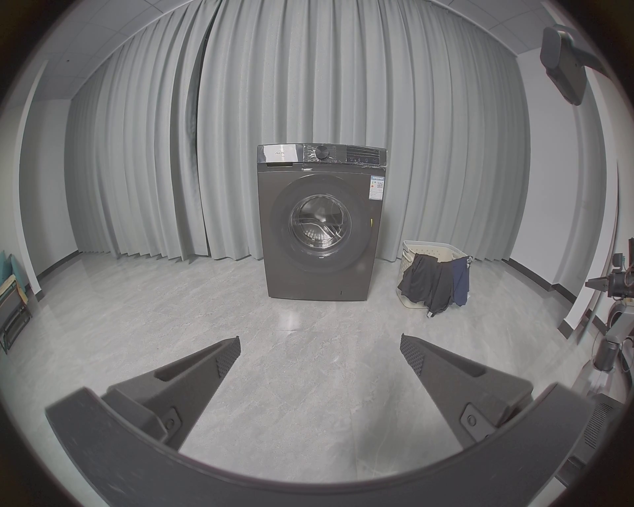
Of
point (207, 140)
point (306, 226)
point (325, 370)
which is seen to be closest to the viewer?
point (325, 370)

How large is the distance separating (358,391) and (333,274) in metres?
0.567

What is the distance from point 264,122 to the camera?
1.074 m

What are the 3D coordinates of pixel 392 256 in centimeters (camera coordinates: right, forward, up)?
(68.2, 147.2, -3.2)

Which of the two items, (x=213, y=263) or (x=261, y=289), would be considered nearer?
(x=261, y=289)

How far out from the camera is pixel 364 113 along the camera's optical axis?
1.048 metres

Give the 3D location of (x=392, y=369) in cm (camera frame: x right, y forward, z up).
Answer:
(30.9, 58.8, -47.7)

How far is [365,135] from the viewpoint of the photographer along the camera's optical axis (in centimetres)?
113.1

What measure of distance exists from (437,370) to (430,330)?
0.958m

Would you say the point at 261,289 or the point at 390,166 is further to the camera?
the point at 390,166

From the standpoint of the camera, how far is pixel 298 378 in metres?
0.566

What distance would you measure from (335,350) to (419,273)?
55.2 centimetres

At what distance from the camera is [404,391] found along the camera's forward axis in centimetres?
49.5

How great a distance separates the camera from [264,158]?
2.254ft

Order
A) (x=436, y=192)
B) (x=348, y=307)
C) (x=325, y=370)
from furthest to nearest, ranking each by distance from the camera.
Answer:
(x=436, y=192) > (x=348, y=307) > (x=325, y=370)

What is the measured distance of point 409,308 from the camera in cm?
93.5

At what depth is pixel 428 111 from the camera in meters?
0.967

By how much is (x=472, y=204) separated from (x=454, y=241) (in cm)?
41.3

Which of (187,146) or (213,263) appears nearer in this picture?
(187,146)

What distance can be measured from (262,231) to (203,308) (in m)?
0.589

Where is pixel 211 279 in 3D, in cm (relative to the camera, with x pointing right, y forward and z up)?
(-79.1, 117.0, -19.7)

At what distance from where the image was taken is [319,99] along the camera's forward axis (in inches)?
39.70

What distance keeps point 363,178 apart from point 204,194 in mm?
1224
